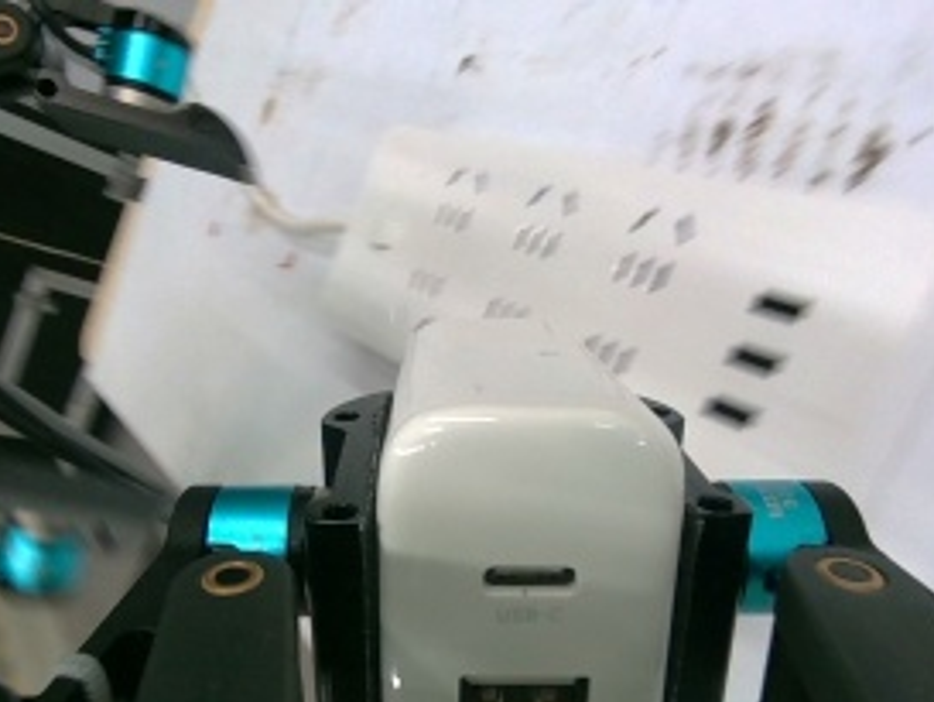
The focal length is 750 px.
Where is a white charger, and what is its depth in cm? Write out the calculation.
Position in the image: (532, 624)
Edges: (381, 570), (679, 570)
Size in pixels = 679 - 381 = 298 px
Physical size ≈ 3.1 cm
Depth = focal length * physical size / size in pixels = 750 * 3.1 / 298 = 7.8 cm
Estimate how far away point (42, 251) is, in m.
1.568
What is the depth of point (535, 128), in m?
0.285
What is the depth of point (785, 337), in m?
0.176
